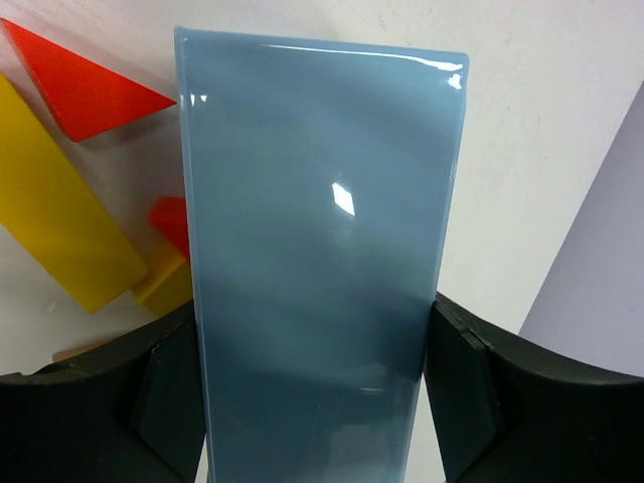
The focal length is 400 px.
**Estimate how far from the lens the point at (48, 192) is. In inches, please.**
4.6 inches.

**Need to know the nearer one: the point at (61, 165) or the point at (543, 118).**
That's the point at (61, 165).

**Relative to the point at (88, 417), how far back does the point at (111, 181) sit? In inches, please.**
Something like 3.3 inches.

